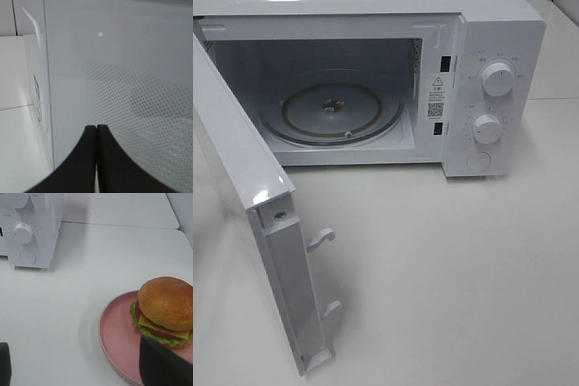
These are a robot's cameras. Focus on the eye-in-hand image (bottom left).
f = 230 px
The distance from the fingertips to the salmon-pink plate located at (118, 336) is 312 millimetres.
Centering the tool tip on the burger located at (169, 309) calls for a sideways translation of 149 millimetres right.
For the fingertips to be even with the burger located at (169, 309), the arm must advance 226 millimetres.
